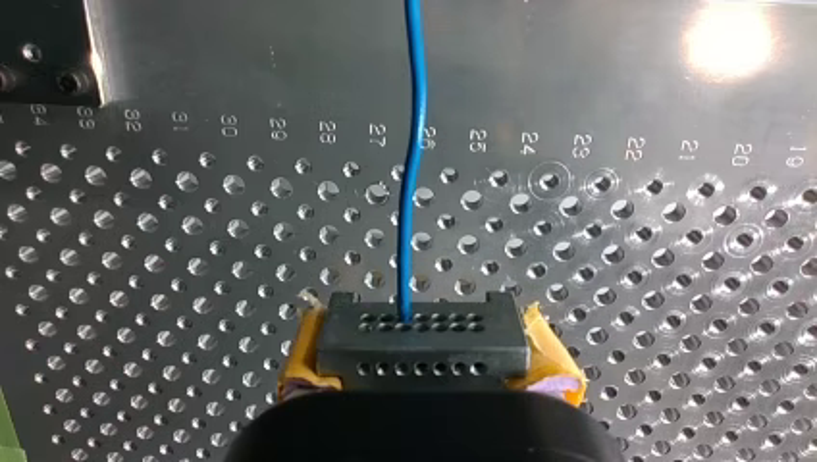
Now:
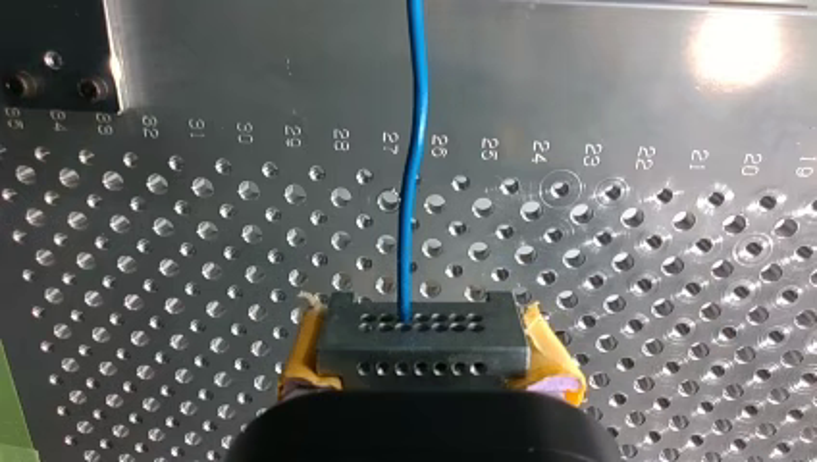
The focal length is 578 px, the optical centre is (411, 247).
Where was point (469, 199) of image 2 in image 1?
[458, 191]
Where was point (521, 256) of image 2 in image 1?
[510, 249]
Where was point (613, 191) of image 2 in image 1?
[603, 183]
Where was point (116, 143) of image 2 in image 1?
[98, 137]
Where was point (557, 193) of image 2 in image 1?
[547, 185]
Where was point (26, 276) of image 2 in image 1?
[9, 273]
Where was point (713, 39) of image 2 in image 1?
[703, 28]
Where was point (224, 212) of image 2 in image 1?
[209, 207]
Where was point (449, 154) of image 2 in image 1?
[437, 147]
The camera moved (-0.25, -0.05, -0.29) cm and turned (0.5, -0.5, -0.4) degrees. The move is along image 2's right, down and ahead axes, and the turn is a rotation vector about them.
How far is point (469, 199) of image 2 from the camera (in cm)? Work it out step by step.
Match in image 1: (458, 191)
Lens distortion: small
Without the rotation = (458, 191) rotated by (-0.5, 0.5, 0.4) degrees = (463, 196)
Parallax in x = 463 - 469 = -6 px, too small to triangulate
Estimated depth ~ 24.1 cm
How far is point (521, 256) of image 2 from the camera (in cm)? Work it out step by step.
Match in image 1: (510, 249)
Lens distortion: small
Without the rotation = (510, 249) rotated by (-0.5, 0.5, 0.4) degrees = (515, 255)
Parallax in x = 515 - 521 = -6 px, too small to triangulate
Estimated depth ~ 25.0 cm
